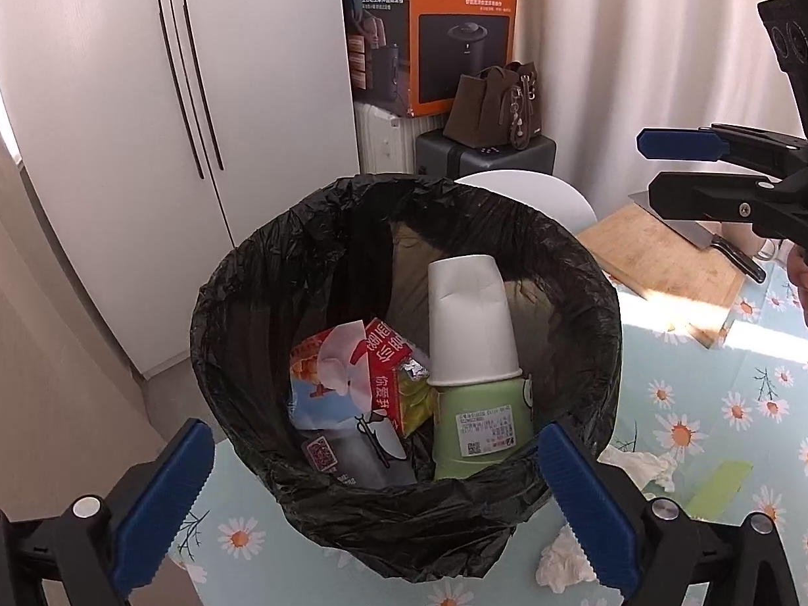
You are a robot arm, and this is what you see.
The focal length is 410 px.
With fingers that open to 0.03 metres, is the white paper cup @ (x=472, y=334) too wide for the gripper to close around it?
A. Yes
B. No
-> A
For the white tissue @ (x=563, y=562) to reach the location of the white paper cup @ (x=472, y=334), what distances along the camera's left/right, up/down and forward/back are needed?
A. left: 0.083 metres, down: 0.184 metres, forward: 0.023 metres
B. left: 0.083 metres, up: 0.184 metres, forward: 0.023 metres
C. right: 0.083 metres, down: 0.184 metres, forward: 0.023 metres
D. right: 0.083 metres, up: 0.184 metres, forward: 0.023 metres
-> B
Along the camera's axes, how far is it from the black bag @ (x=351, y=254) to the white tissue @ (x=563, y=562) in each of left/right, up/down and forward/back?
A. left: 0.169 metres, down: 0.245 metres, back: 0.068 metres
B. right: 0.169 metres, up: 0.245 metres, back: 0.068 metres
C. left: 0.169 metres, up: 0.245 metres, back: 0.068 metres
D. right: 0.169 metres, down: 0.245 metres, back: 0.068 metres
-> D
